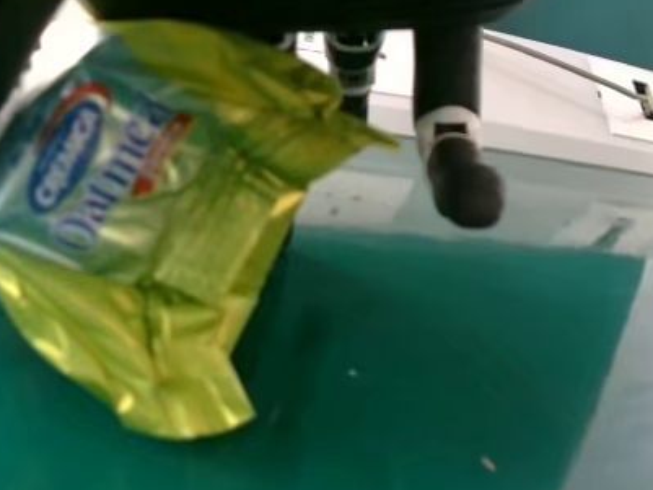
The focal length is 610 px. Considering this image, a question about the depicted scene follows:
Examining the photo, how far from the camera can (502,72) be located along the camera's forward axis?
0.478 metres

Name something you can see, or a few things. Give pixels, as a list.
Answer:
- packet (149, 202)

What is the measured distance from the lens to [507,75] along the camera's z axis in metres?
0.478

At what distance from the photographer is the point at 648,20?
1.800 feet

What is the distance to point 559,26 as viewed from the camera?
1.745ft

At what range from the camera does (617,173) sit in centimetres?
46.7

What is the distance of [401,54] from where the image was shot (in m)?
0.451

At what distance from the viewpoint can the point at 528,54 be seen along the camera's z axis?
488mm

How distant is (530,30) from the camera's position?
0.527 metres
